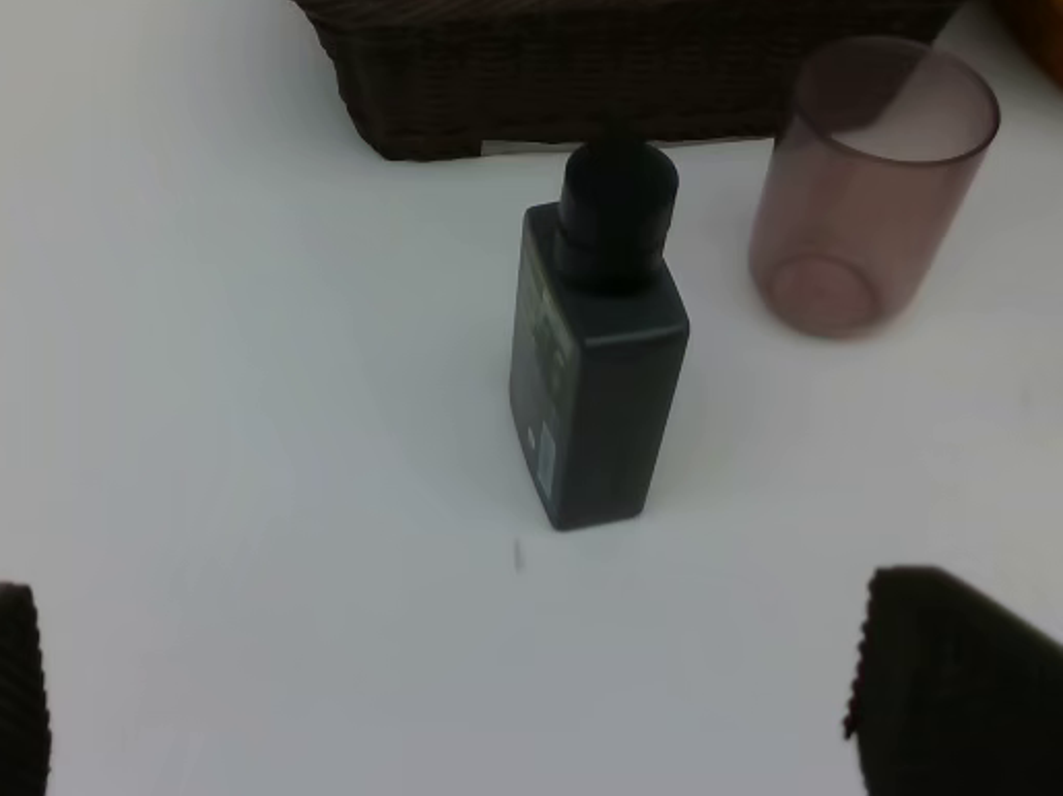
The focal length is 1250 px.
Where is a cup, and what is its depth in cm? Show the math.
Location: (870, 188)
Edge pixels: (818, 335), (919, 43)
Size in the image = √((919 - 818)² + (335 - 43)²) = 309 px
Physical size ≈ 11.2 cm
Depth = focal length × physical size / size in the image = 1250 × 11.2 / 309 = 45.3 cm
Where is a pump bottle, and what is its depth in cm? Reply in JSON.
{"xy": [597, 355], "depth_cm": 35.7}
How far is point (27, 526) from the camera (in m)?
0.43
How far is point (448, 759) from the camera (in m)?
0.38
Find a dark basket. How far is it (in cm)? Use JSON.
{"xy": [632, 56], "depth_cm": 50.3}
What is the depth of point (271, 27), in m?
0.62
